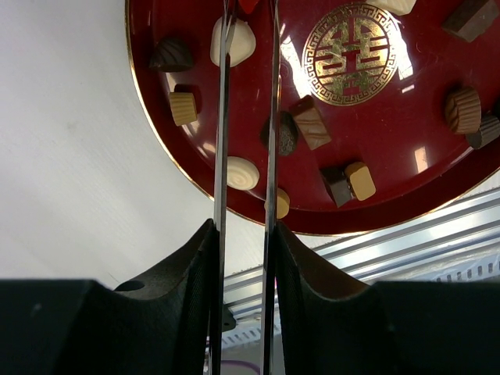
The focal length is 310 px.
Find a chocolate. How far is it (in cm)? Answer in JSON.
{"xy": [170, 56], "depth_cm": 19.7}
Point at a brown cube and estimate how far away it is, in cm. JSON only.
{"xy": [306, 115], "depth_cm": 22.6}
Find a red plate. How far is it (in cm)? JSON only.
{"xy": [389, 126], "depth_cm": 24.6}
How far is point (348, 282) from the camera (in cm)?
7.6
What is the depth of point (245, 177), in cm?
26.1
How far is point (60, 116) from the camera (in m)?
0.245
